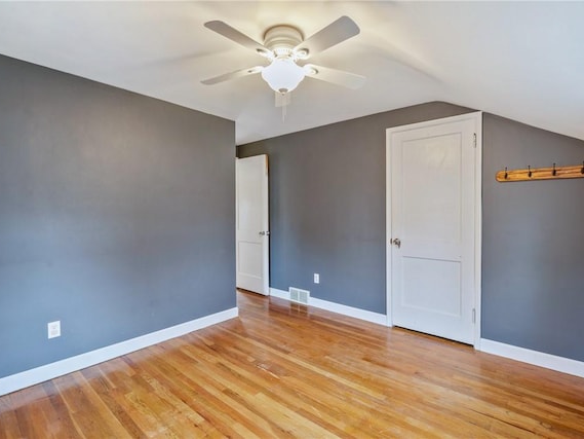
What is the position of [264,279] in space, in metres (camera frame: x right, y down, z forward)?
(-0.40, 0.86, 4.47)

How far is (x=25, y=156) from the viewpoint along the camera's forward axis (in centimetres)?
225

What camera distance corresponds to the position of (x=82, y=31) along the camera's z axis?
182 centimetres

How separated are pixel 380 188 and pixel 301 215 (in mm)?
1176

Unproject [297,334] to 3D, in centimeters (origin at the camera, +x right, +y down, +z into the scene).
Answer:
(5, 116, 312)

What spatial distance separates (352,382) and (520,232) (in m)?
1.82

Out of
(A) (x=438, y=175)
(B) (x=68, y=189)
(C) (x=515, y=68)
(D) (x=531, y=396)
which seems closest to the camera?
(C) (x=515, y=68)

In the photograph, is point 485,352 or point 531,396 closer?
point 531,396

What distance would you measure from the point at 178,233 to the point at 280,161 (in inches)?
71.5

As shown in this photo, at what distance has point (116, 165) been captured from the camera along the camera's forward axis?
107 inches

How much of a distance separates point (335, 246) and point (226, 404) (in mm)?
2185

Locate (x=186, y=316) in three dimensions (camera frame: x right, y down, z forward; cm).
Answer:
(-108, 99, 319)

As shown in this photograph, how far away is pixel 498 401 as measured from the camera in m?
2.01

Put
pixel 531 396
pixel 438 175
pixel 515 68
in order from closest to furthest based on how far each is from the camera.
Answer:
1. pixel 515 68
2. pixel 531 396
3. pixel 438 175

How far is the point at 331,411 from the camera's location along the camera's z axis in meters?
1.94

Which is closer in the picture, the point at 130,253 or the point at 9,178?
the point at 9,178

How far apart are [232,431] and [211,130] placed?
2.78 meters

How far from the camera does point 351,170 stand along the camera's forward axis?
360 cm

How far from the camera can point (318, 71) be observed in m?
1.83

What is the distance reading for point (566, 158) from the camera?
91.1 inches

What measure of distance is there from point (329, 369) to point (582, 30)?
2.41 metres

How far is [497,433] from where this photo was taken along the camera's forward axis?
1732 mm
